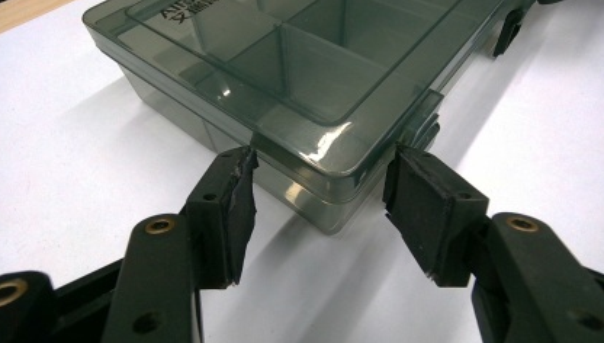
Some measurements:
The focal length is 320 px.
The depth of the spot at <45, 42> is 8 inches.
distance from the spot at <453, 180> to the latch @ <420, 124> is roughly 1 inch
The straight-line distance between the spot at <463, 201> and the spot at <21, 226> is 6 inches.
The camera depth at the latch @ <420, 124> is 4 inches.
The spot at <323, 196> lies at roughly 3 inches from the camera.
